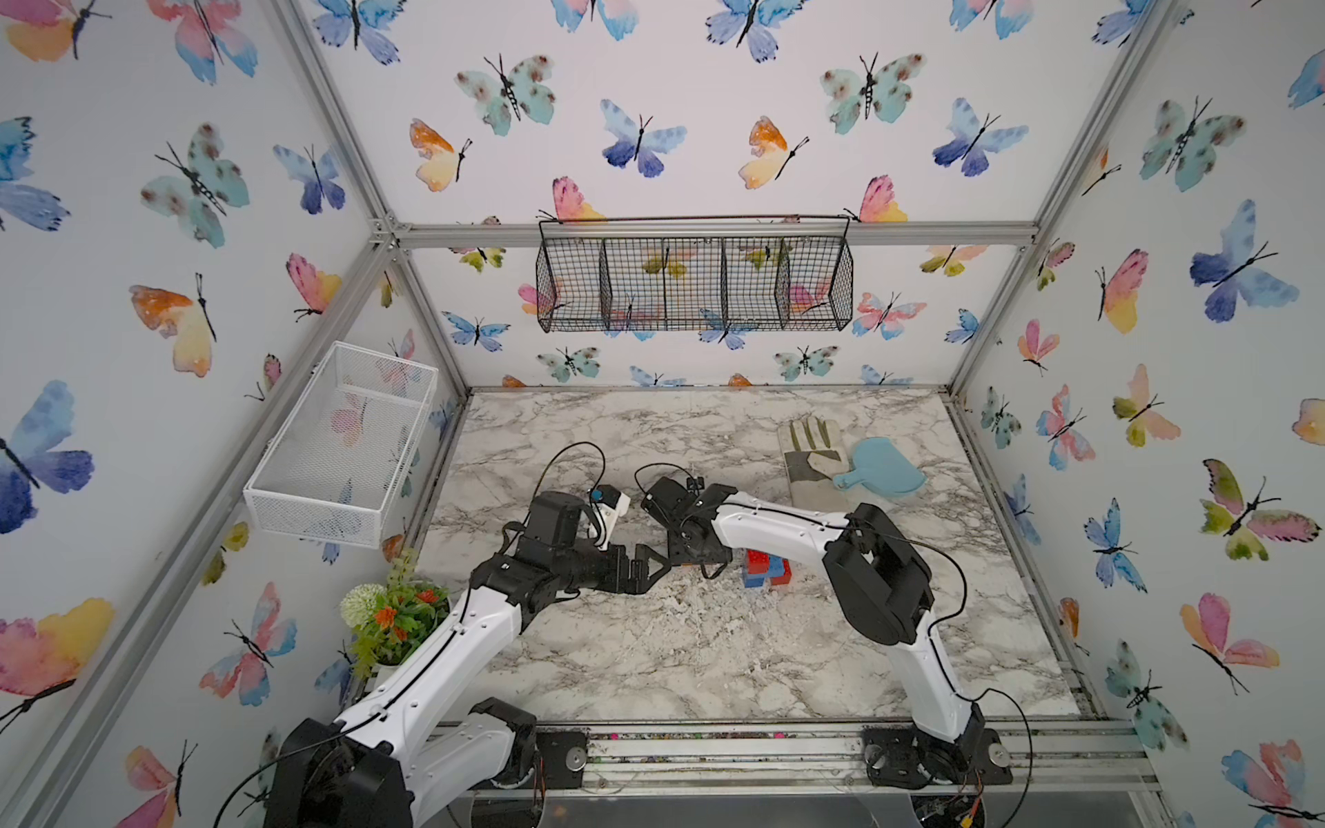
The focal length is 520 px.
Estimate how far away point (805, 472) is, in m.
1.071
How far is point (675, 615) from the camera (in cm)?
89.5
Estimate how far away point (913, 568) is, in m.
0.566
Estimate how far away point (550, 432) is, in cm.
115.7
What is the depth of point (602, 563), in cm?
70.7
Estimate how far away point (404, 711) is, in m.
0.437
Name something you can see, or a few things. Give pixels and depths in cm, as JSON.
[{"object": "potted artificial flower plant", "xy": [388, 621], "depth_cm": 69.1}, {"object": "grey white work glove", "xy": [822, 441], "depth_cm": 112.3}, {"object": "aluminium front rail", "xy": [760, 756], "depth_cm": 76.4}]
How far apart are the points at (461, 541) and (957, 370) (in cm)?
114.6
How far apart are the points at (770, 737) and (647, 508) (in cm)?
39.1
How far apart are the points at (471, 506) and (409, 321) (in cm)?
41.0
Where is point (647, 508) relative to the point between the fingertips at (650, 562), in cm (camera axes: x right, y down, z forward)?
-0.3, -8.4, -1.2
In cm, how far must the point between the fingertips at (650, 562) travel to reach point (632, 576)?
9.6
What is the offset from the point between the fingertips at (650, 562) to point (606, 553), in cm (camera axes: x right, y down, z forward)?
-5.5, -3.2, -8.3
